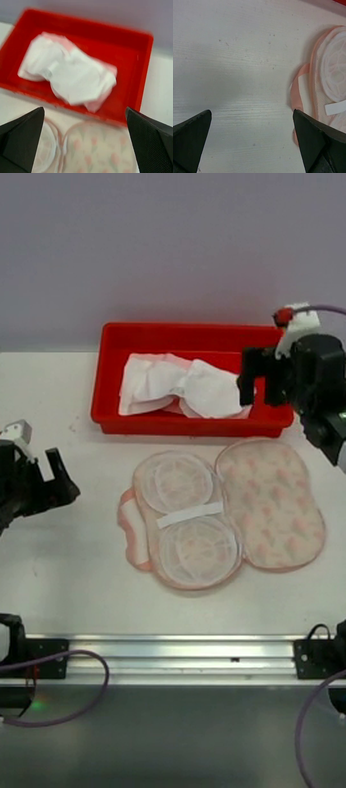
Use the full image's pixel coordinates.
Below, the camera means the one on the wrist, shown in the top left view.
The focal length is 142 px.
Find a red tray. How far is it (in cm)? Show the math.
Location: (139, 65)
Edges: (6, 39), (145, 82)
Apparent span = sqrt((145 - 6)^2 + (82 - 39)^2) = 145 px
Actual span: about 42.6 cm
Depth = focal length * actual span / apparent span = 142 * 42.6 / 145 = 41.7 cm
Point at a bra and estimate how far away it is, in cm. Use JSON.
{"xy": [69, 73], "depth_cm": 38.1}
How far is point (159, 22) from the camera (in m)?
0.410
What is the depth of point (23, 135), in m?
0.099
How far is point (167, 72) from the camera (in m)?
0.443
